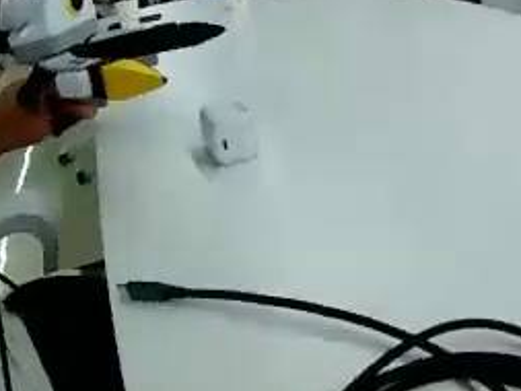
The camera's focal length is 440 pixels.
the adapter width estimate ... 3.9 cm.
